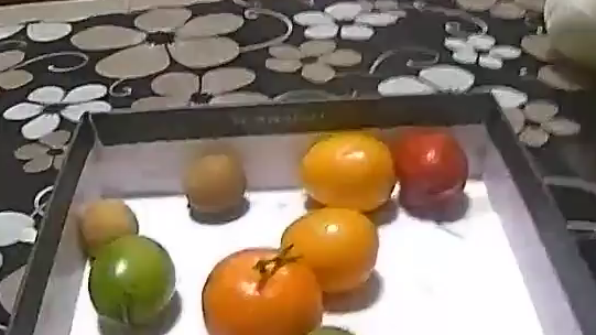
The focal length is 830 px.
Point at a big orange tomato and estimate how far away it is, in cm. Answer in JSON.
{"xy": [262, 299], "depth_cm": 25.5}
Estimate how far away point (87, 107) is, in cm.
43.7
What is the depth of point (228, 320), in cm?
25.6
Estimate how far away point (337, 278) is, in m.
0.284
